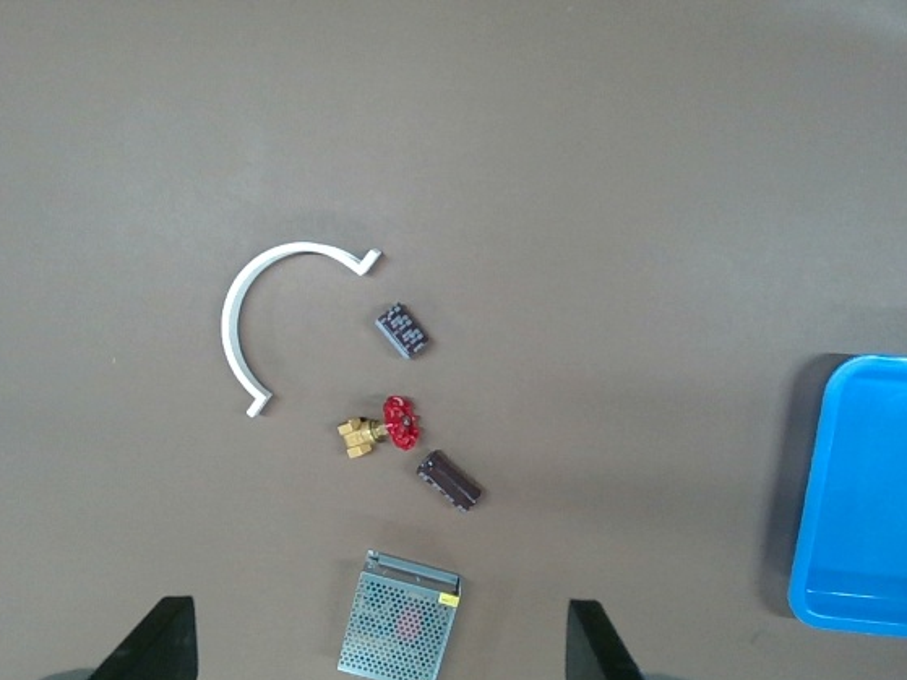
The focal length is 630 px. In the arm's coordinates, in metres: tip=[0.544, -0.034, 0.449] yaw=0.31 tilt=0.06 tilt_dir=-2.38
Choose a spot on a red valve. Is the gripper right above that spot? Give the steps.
Red valve: at (399, 414)
Where the gripper would land: (437, 405)
Error right in the picture ≈ -0.033 m
Error up in the picture ≈ -0.003 m
Picture right, in the arm's axes = (cos(yaw), sin(yaw)) = (cos(0.31), sin(0.31)) = (0.952, 0.305)
Picture up, in the arm's axes = (-sin(yaw), cos(yaw)) = (-0.305, 0.952)
Move = error right × picture right + error up × picture up = -0.033 × (0.952, 0.305) + (-0.003) × (-0.305, 0.952) = (-0.031, -0.013) m
Goal = tip + move = (0.544, -0.034) + (-0.031, -0.013) = (0.513, -0.047) m
Distance to move = √((-0.031)² + (-0.013)²) = 0.034 m
Lined up (within 0.02 m)? 0.034 ≥ 0.02, so no
